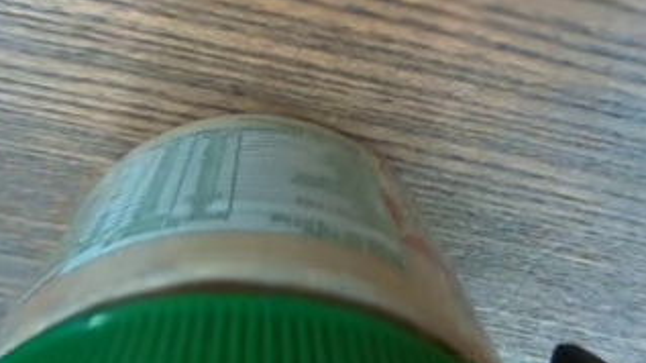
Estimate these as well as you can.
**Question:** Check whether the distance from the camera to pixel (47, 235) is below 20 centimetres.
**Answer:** yes

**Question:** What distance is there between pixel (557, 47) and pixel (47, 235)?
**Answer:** 9.8 centimetres

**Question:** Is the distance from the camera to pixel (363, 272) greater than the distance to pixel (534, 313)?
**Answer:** no

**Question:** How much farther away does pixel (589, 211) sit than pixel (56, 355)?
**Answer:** 6.6 centimetres

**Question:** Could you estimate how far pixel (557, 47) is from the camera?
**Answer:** 11.5 centimetres

